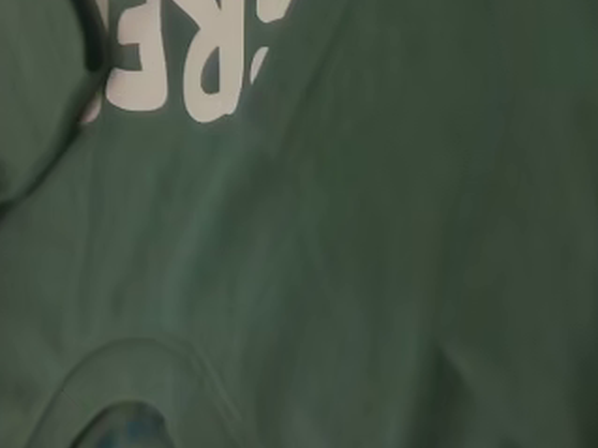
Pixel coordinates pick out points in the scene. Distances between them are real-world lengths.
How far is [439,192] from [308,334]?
0.06 meters

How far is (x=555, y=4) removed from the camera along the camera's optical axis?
0.745 feet

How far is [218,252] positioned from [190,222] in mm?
18

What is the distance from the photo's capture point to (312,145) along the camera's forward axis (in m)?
0.29

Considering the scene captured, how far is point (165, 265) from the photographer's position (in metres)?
0.35

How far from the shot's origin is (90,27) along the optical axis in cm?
39.0

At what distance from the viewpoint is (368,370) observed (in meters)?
0.27

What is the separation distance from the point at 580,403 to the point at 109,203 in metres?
0.20

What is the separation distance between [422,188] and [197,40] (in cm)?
11.1

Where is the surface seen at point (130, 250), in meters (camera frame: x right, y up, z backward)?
(-0.054, -0.008, -0.369)

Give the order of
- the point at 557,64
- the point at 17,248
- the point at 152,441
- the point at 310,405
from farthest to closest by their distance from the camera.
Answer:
the point at 17,248 > the point at 152,441 > the point at 310,405 > the point at 557,64

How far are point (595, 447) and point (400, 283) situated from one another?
0.208 ft

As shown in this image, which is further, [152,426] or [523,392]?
[152,426]

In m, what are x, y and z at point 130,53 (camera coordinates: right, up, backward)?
(-0.055, 0.056, -0.373)

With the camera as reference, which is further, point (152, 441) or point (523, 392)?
point (152, 441)

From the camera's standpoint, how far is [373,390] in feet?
0.89

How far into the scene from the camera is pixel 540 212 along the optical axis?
23.1 centimetres

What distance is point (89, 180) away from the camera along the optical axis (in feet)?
1.29

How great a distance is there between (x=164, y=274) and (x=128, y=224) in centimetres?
2.8

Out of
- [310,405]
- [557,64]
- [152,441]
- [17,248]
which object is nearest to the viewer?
[557,64]

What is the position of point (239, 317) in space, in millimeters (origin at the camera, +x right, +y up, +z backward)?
(-17, -26, -318)

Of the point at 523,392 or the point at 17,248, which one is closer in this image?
the point at 523,392

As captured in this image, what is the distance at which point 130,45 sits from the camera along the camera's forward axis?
14.68 inches
